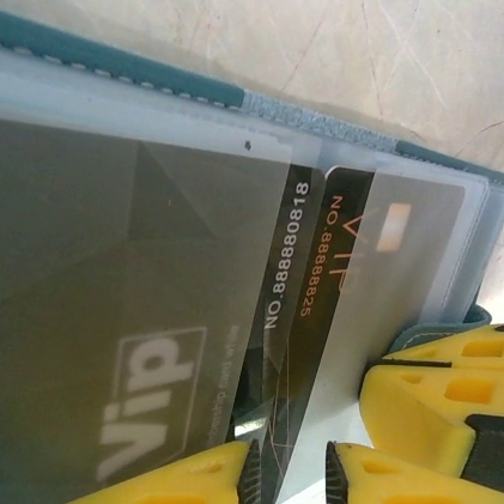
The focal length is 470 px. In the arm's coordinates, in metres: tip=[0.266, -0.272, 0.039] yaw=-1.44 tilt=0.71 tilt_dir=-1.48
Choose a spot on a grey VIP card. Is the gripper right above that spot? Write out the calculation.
Grey VIP card: pixel (114, 252)
Spot straight below the gripper: (261, 437)
Error right in the picture ~ -0.024 m
Error up in the picture ~ 0.051 m
Picture right, in the arm's axes = (cos(yaw), sin(yaw)) = (cos(-1.44), sin(-1.44)) = (0.130, -0.991)
Picture up, in the arm's axes = (-sin(yaw), cos(yaw)) = (0.991, 0.130)
Move = error right * picture right + error up * picture up = -0.024 * (0.130, -0.991) + 0.051 * (0.991, 0.130) = (0.047, 0.030) m
New position = tip + move = (0.266, -0.272) + (0.047, 0.030) = (0.313, -0.242) m
Length of the move = sqrt(0.047**2 + 0.030**2) = 0.056 m
Lined up (within 0.02 m)? 0.056 >= 0.02, so no
